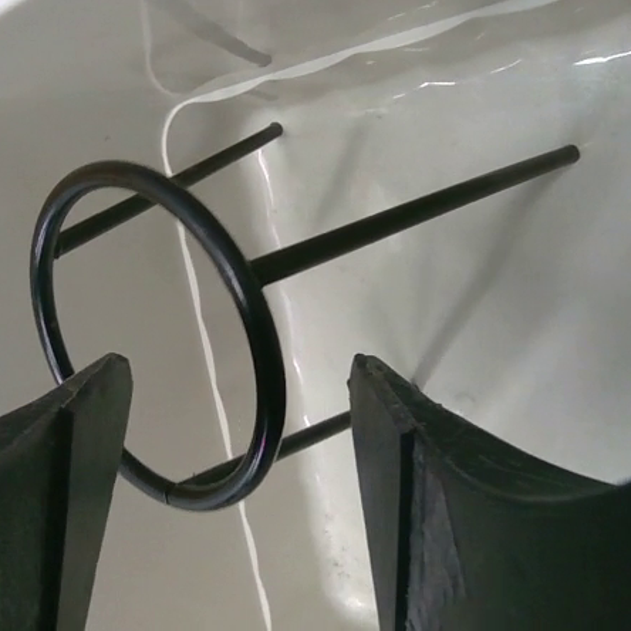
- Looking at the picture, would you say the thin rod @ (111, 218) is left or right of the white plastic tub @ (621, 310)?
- Left
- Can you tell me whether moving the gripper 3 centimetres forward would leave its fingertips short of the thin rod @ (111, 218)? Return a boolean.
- True
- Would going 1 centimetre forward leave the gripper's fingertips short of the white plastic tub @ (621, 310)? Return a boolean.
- True
